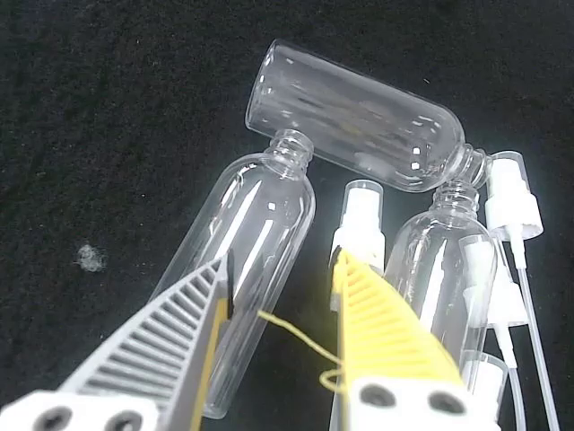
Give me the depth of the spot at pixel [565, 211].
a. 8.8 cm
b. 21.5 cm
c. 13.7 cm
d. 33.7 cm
b. 21.5 cm
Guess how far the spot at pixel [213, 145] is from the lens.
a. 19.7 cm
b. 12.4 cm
a. 19.7 cm
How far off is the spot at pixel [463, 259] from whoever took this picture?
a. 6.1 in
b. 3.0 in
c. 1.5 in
a. 6.1 in
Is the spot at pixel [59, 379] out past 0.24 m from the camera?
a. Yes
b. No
b. No
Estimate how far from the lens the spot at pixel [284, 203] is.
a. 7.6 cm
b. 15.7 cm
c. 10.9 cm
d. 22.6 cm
b. 15.7 cm
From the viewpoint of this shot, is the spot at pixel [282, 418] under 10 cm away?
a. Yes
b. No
b. No
